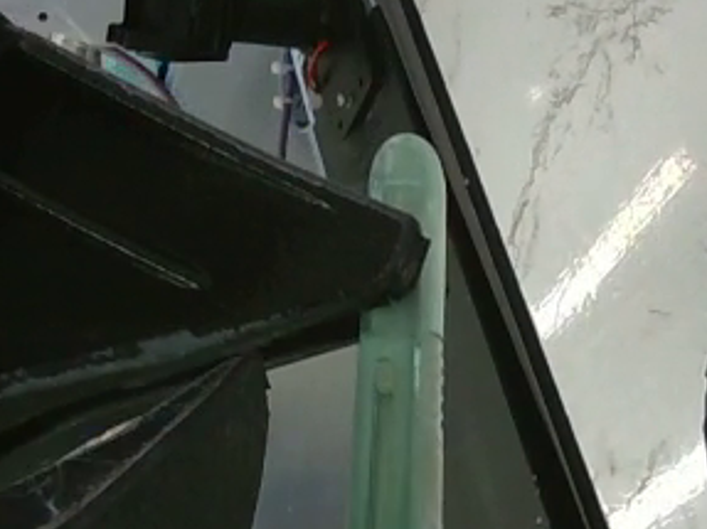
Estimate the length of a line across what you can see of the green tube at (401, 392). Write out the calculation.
Physical span: about 1.3 cm
Opposite edges: (357, 392), (441, 392)
Apparent span = 441 - 357 = 84 px
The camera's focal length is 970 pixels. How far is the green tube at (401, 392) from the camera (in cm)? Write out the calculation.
Depth = focal length * physical span / apparent span = 970 * 1.3 / 84 = 15.0 cm
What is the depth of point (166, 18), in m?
0.559
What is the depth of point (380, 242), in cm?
15.4
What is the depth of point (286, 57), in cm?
71.6
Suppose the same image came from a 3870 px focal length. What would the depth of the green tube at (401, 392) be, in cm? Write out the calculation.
Depth = focal length * physical span / apparent span = 3870 * 1.3 / 84 = 59.9 cm
